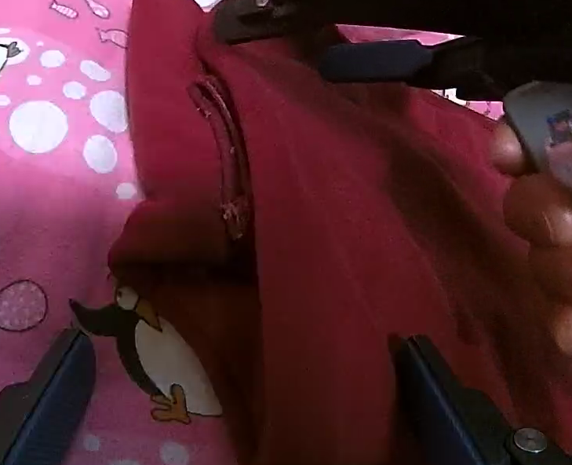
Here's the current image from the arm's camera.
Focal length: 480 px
camera to the point at 209,404 distance pls
Report lengths in inches.
4.5 inches
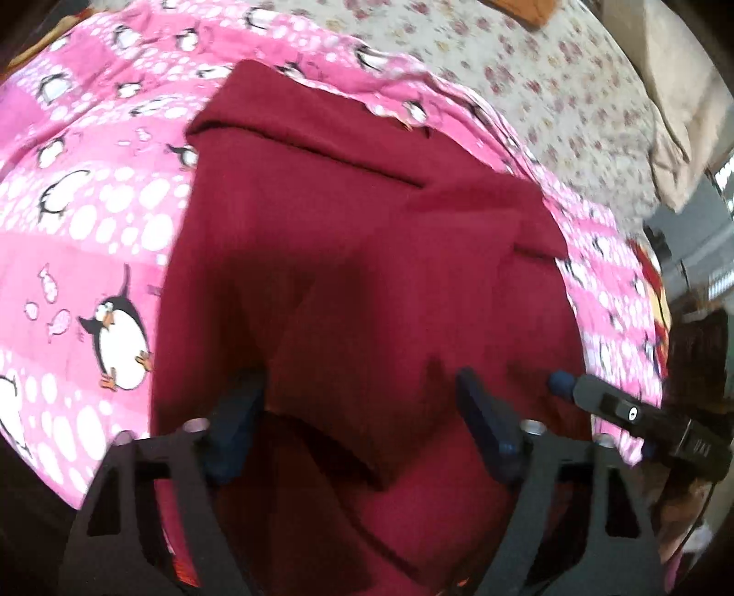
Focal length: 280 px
camera to the point at 480,121 distance pls
Report lengths in inches.
14.1 inches
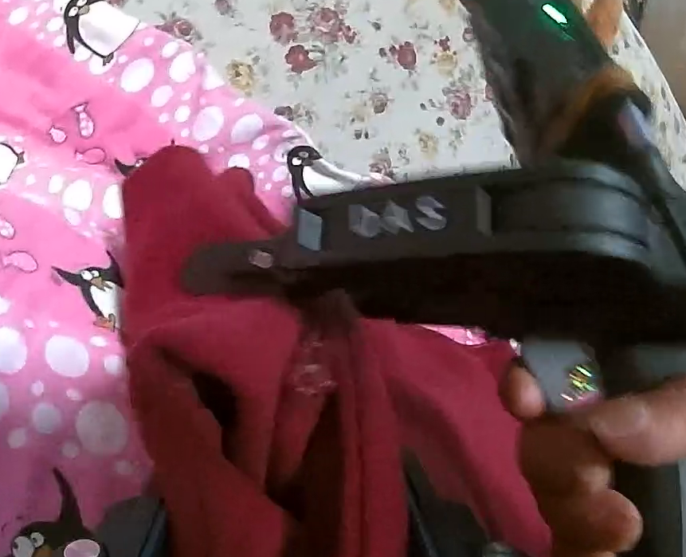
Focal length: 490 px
camera to the point at 473,548 distance pls
Report lengths in inches.
3.1 inches
